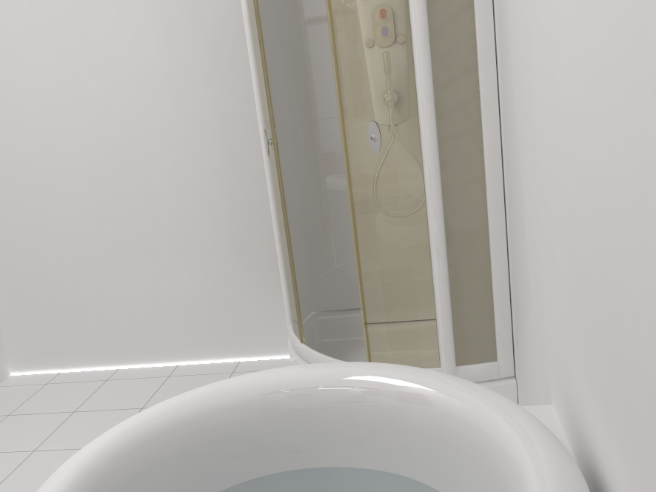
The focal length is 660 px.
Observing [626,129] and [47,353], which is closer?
[626,129]

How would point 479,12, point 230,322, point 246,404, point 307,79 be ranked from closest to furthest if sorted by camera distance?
point 246,404
point 479,12
point 307,79
point 230,322

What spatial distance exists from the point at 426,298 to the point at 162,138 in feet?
5.29

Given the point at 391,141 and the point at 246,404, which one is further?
the point at 391,141

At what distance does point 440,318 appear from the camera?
223 centimetres

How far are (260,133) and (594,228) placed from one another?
1871 mm

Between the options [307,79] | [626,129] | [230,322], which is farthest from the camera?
[230,322]

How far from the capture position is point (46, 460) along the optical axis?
261cm

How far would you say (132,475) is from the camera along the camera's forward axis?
1332 millimetres

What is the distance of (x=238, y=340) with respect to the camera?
11.0 ft

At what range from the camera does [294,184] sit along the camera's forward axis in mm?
3082

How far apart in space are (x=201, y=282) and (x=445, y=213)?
1562mm

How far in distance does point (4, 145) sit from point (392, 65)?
85.4 inches

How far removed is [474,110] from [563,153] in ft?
2.97

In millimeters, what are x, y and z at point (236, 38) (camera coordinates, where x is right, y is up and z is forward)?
(-417, 943, 2998)

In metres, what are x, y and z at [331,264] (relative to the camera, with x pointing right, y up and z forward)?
(0.02, -0.09, 3.17)

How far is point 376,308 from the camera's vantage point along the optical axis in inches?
90.4

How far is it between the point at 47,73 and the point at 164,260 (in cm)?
105

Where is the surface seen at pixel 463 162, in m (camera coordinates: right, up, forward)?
(0.44, 0.27, 2.12)

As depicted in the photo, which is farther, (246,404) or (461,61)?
(461,61)

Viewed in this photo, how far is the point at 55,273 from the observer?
3.40 meters

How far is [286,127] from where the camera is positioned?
3.02m

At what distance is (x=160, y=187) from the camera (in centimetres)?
321
